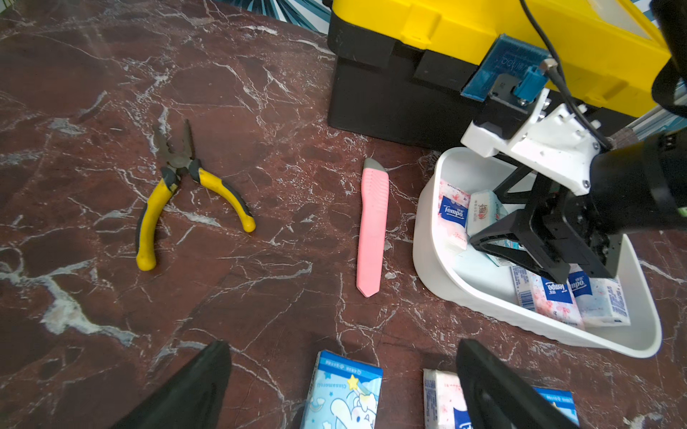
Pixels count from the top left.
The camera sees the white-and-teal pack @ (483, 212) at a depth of 0.261 meters.
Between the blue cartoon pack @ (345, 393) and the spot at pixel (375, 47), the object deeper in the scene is the spot at pixel (375, 47).
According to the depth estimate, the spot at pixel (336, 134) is 0.330 meters from the camera.
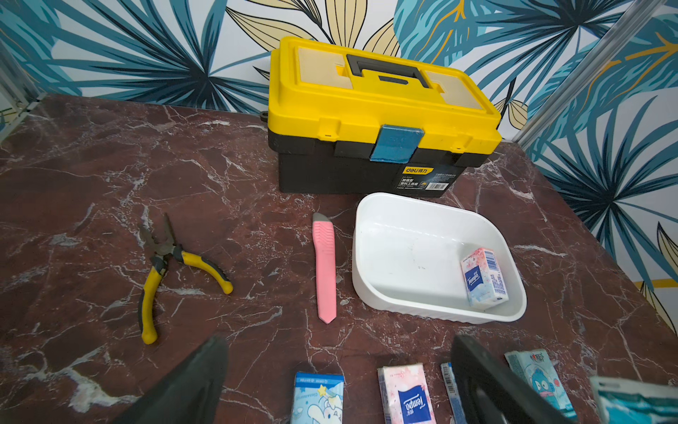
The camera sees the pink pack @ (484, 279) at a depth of 0.350 meters.
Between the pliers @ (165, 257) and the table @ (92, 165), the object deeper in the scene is the table.
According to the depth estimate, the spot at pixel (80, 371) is 0.236 meters from the camera.
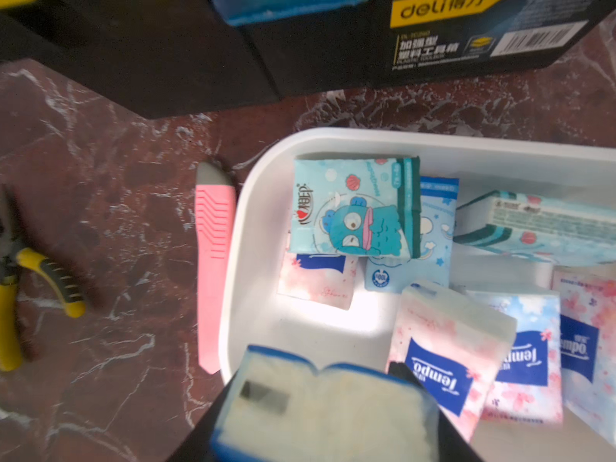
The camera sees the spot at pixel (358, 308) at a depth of 0.195 meters.
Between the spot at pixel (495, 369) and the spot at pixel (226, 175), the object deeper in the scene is the spot at pixel (226, 175).
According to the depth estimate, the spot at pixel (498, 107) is 0.184 meters from the camera.
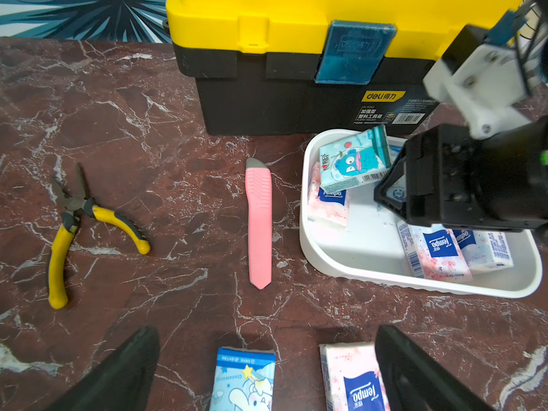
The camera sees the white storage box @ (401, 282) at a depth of 0.210 meters.
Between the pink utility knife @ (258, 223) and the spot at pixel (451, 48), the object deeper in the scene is the pink utility knife @ (258, 223).
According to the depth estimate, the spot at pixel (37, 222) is 0.253 meters from the camera.
